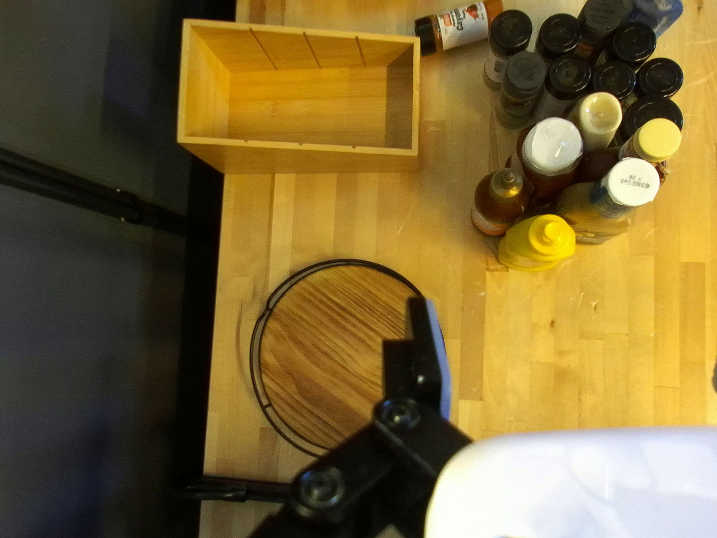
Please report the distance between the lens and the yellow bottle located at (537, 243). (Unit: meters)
0.517m.
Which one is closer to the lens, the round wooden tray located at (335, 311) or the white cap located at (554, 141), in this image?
The white cap.
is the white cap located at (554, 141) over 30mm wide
Yes.
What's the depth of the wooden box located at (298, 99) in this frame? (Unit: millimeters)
701mm.
